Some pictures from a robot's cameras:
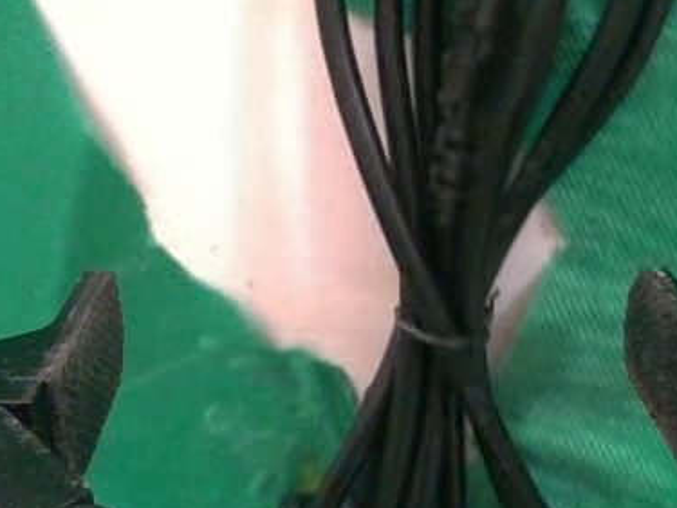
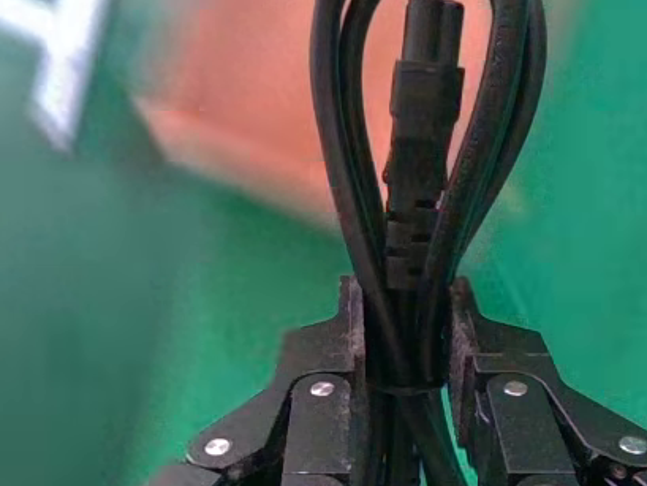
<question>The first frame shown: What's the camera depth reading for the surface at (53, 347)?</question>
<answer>Approx. 126 millimeters.</answer>
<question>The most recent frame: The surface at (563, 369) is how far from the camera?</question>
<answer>Approx. 300 millimeters.</answer>
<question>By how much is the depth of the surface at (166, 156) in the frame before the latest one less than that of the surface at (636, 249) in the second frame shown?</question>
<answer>80 millimeters.</answer>
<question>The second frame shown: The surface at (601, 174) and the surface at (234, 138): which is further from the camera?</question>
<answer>The surface at (234, 138).</answer>
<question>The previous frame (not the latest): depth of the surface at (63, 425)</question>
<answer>Approx. 121 millimeters.</answer>
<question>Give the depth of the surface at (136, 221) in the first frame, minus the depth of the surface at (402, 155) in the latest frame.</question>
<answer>72 millimeters.</answer>
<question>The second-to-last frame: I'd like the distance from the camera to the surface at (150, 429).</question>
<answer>Approx. 241 millimeters.</answer>
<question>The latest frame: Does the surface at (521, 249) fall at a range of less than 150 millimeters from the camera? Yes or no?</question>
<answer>No.</answer>
